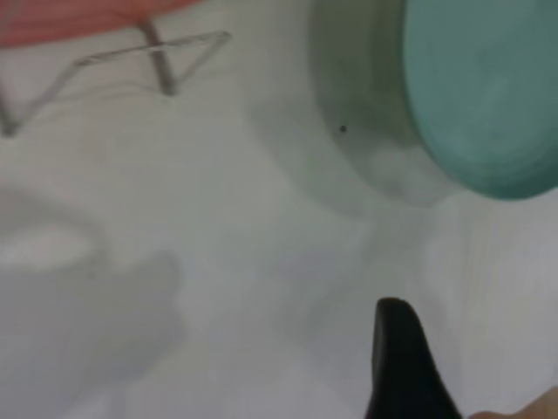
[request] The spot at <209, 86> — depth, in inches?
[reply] 12.4
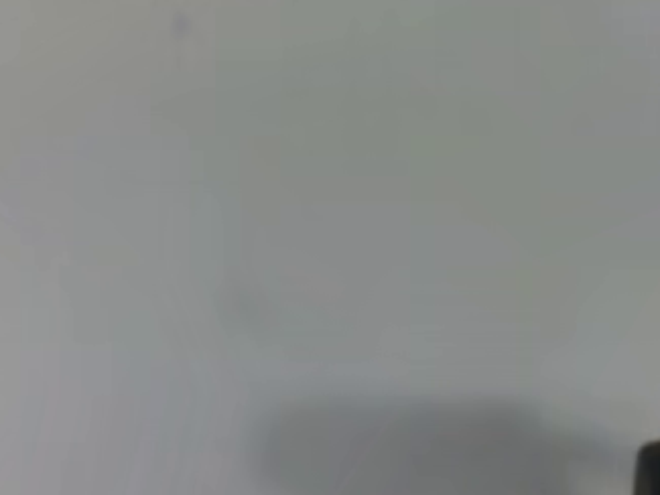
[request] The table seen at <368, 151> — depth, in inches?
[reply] 18.1
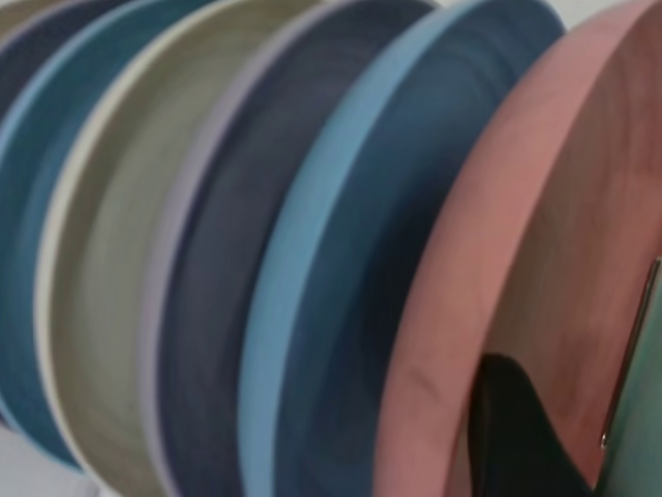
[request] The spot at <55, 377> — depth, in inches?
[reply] 6.9
